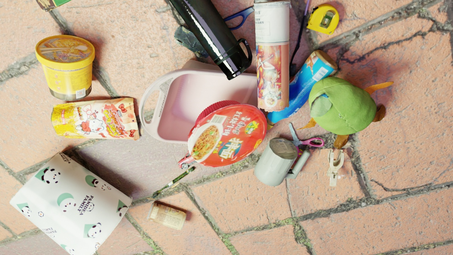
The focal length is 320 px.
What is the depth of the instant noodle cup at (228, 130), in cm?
76.2
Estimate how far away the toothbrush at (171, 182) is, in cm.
97.8
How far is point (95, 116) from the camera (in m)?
0.822
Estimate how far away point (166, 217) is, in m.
1.005
